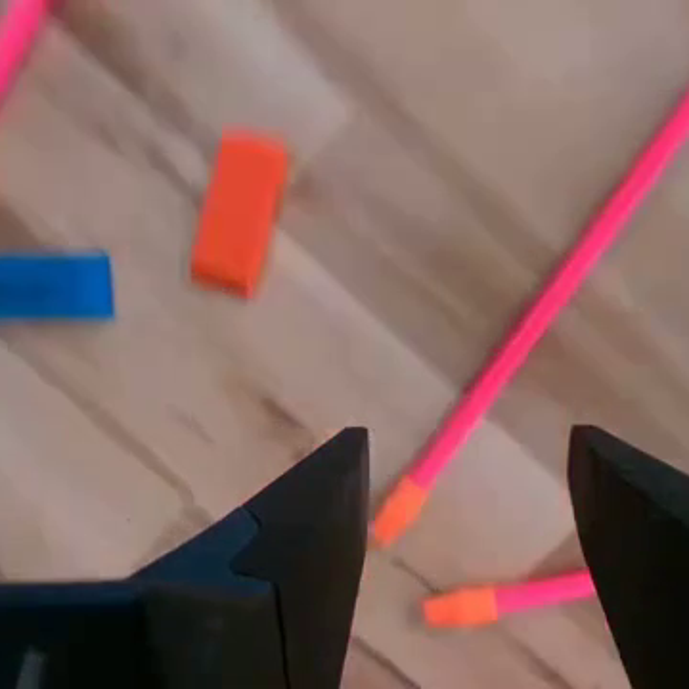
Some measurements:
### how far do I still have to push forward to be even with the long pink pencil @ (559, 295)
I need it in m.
0.093 metres

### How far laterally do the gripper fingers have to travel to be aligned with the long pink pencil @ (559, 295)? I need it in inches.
Right: 1.3 inches

